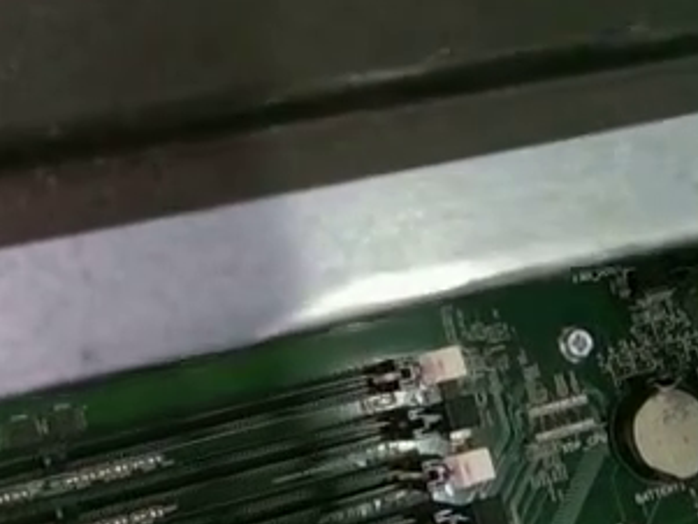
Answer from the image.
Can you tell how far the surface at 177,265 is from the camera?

I'd say 41 millimeters.

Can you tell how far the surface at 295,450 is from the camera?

I'd say 190 millimeters.

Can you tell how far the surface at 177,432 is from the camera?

I'd say 183 millimeters.

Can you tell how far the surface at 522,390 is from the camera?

I'd say 211 millimeters.

